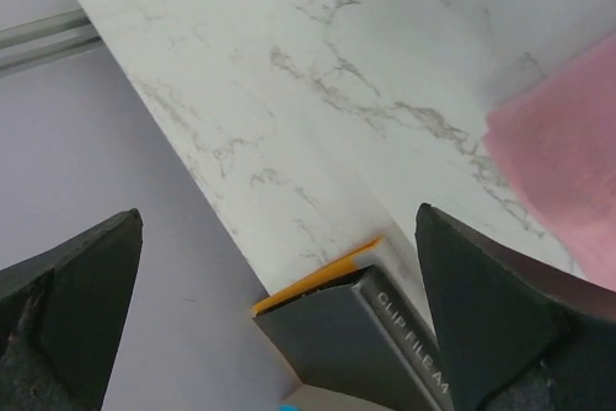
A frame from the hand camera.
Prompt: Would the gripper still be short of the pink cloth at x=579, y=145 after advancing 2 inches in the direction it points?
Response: no

